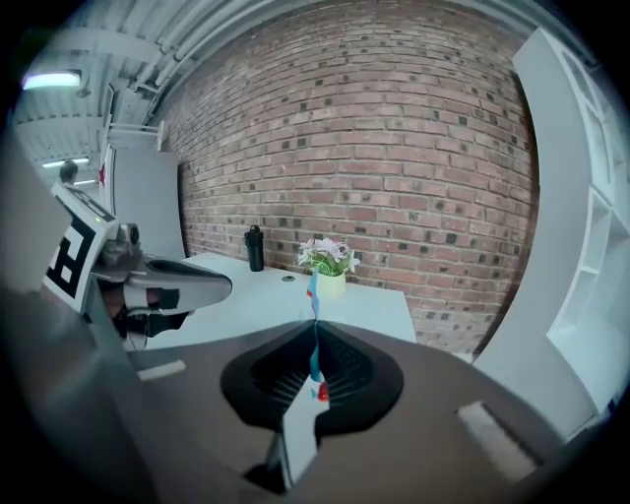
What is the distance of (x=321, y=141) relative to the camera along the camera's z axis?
51.1 cm

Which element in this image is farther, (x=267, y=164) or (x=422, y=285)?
(x=267, y=164)

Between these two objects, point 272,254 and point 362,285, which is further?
point 272,254

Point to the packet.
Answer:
(315, 295)

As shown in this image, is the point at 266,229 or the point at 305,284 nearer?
the point at 305,284

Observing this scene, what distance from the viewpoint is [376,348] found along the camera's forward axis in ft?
0.201

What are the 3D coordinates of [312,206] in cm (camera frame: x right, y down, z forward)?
(-1.9, -17.8, 59.7)

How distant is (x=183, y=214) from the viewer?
978 millimetres

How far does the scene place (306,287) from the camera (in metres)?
0.556

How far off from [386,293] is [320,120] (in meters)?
0.729

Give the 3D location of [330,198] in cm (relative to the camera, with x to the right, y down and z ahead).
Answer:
(5.2, -20.0, 56.4)

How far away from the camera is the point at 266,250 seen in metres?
0.740

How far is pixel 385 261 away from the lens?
0.554 m

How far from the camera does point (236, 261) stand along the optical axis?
0.779 m

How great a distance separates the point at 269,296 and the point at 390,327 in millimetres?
395

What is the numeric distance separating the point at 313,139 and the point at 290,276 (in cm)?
58.3

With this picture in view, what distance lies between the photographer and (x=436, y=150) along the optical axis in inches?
14.98

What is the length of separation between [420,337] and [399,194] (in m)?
0.663
